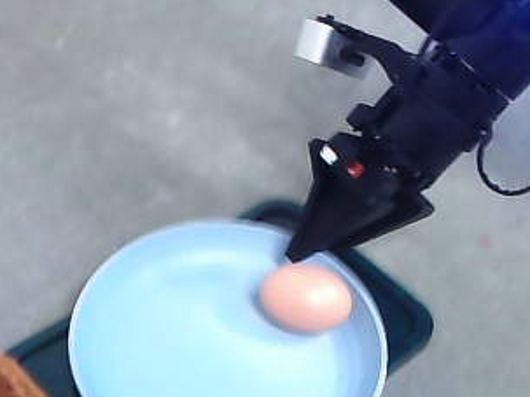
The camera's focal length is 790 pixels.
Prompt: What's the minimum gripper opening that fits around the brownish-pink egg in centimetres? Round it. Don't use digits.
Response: Six centimetres.

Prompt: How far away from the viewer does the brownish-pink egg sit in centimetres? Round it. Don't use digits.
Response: Fifty-three centimetres.

